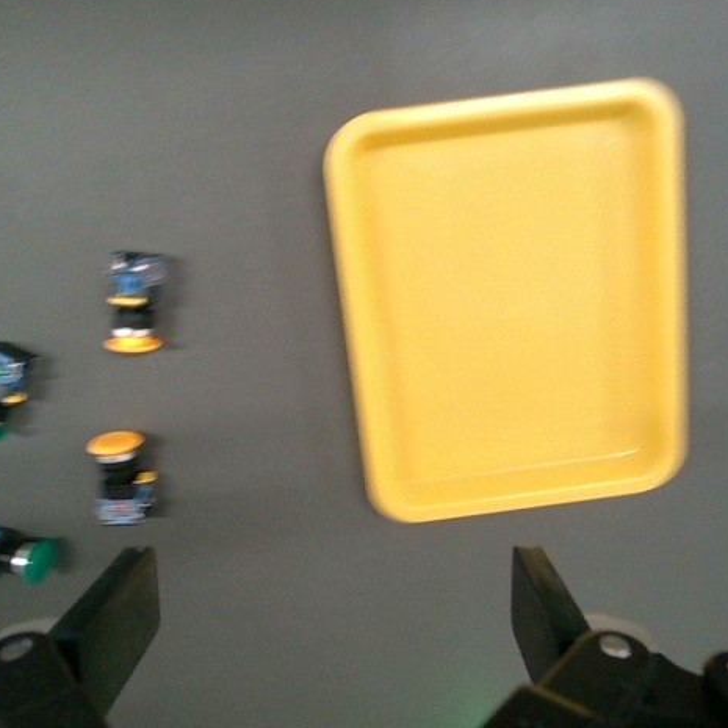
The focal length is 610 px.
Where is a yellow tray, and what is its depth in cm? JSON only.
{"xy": [509, 246], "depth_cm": 49.4}
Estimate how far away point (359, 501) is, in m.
0.547
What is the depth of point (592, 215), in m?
0.489
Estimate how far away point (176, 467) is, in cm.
53.8
